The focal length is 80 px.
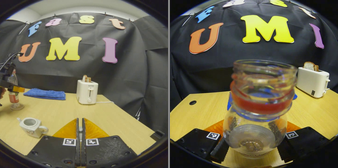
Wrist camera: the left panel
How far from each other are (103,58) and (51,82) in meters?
0.561

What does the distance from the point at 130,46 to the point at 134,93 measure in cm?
54.0

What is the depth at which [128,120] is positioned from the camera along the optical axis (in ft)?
0.910

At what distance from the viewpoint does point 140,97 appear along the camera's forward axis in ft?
1.923

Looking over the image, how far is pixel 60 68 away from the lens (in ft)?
2.243

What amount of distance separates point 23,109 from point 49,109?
0.519ft

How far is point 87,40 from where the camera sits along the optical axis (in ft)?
2.148

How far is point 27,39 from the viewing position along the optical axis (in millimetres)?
630

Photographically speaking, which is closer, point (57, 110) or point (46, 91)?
point (57, 110)

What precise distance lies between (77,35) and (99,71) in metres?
0.512

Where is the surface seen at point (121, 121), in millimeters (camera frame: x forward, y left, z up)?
(283, -184, -199)

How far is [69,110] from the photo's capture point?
37.9 centimetres

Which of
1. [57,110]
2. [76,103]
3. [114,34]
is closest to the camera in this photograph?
[57,110]

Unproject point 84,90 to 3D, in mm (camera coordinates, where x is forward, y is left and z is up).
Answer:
(480, -7, -45)

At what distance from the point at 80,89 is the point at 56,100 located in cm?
19.7

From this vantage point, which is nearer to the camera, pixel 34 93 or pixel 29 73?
pixel 34 93

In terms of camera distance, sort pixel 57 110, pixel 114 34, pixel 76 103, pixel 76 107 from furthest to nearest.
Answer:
pixel 114 34, pixel 76 103, pixel 76 107, pixel 57 110

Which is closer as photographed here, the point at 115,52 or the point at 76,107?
the point at 76,107

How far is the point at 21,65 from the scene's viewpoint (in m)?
0.629

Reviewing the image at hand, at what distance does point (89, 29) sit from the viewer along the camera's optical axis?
644 mm

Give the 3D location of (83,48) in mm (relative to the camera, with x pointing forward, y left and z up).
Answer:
(665, 5, 393)

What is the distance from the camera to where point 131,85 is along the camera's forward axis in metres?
0.629

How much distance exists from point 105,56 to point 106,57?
0.91 inches
